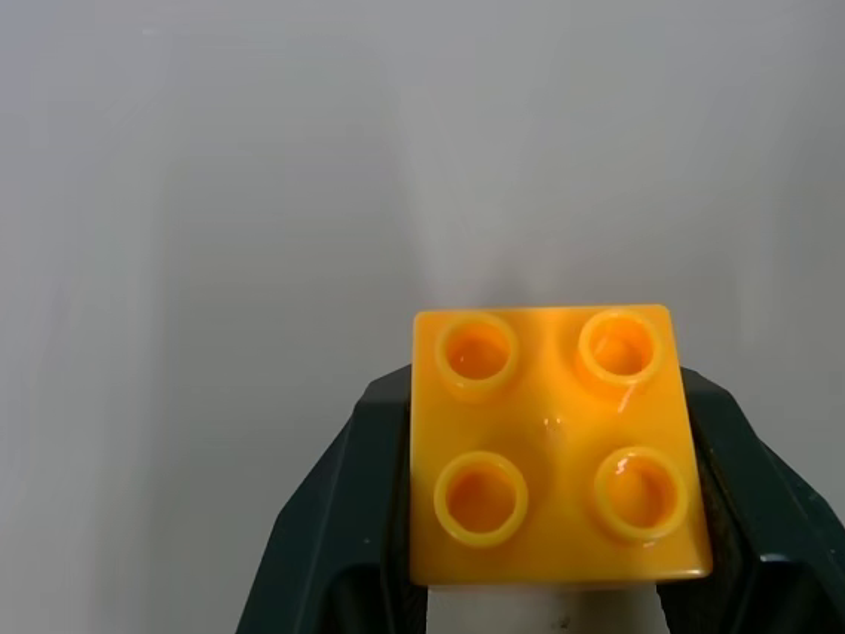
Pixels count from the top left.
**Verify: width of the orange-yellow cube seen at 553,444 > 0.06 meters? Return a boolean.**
false

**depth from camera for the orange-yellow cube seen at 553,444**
70 millimeters

